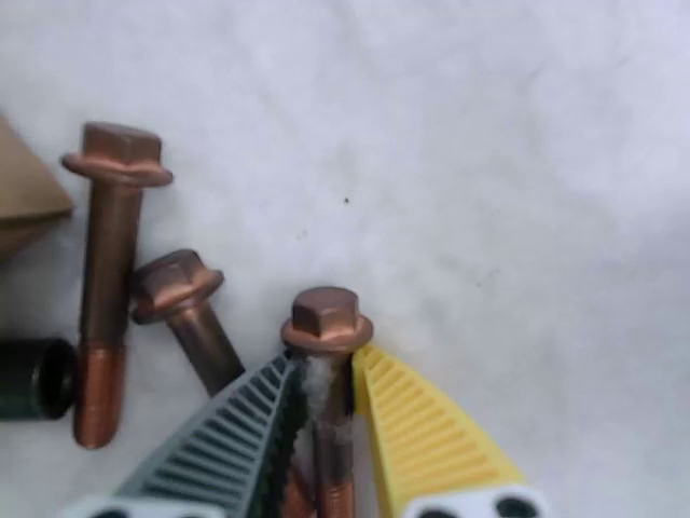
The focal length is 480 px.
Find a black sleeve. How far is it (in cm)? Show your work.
Location: (31, 378)
Edge pixels: (38, 339), (38, 419)
Span in pixels = 419 - 339 = 80 px
True span ~ 1.8 cm
Depth = focal length * true span / span in pixels = 480 * 1.8 / 80 = 10.8 cm
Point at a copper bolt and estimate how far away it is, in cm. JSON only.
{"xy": [325, 319], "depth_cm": 10.6}
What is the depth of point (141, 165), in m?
0.10
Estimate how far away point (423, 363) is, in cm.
13.0
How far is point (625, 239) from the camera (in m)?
0.13
